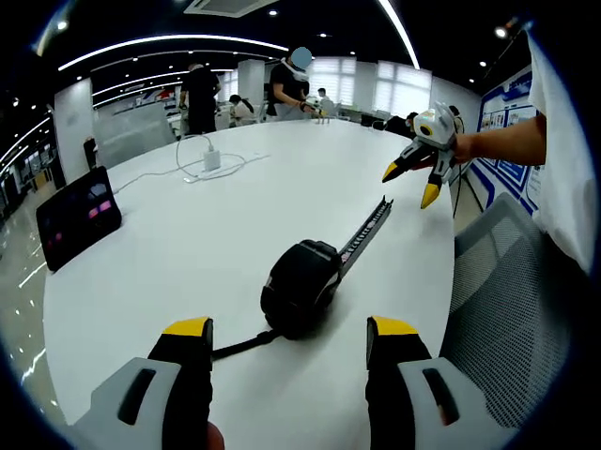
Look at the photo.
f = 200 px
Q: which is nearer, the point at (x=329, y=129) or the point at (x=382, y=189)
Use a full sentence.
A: The point at (x=329, y=129) and the point at (x=382, y=189) differ in depth, and the closer of them is the point at (x=382, y=189).
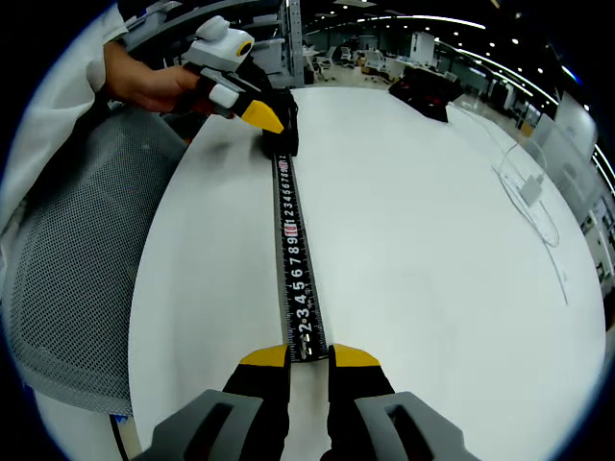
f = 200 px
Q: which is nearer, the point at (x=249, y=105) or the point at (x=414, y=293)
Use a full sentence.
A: The point at (x=249, y=105) and the point at (x=414, y=293) differ in depth, and the closer of them is the point at (x=414, y=293).
